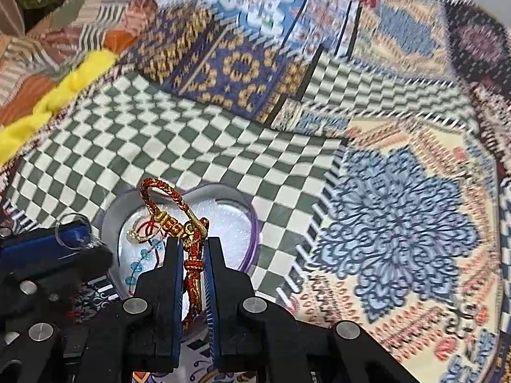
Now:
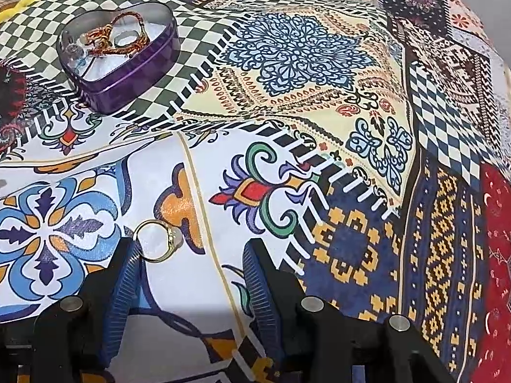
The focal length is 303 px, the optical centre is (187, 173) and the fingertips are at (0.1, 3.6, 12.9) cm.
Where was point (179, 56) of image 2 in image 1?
[260, 256]
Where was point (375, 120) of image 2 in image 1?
[469, 347]
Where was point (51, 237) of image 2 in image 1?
out of view
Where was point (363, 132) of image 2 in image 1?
[453, 369]
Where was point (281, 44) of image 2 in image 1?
[380, 220]
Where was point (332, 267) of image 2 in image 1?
out of view
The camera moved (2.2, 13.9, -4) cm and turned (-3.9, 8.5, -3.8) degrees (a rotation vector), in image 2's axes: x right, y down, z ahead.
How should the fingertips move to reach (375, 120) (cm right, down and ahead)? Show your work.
Same point in image 1: (469, 347)
Lens distortion: too large to triangulate
Depth by eye: about 16.4 cm
Right of the camera: about 12.1 cm
Down from the camera: about -3.4 cm
From the fingertips = (right, down, depth) - fingertips = (12.1, -3.4, 16.4) - (0.1, 3.6, 12.9) = (12.0, -7.0, 3.5) cm
Between the fingers? no
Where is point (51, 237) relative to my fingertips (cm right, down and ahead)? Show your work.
Same point in image 1: out of view, so can't triangulate
Depth by eye: about 12.3 cm
Right of the camera: about -6.0 cm
Down from the camera: about 2.8 cm
From the fingertips = (right, down, depth) - fingertips = (-6.0, 2.8, 12.3) - (0.1, 3.6, 12.9) = (-6.1, -0.8, -0.6) cm
Between the fingers? no
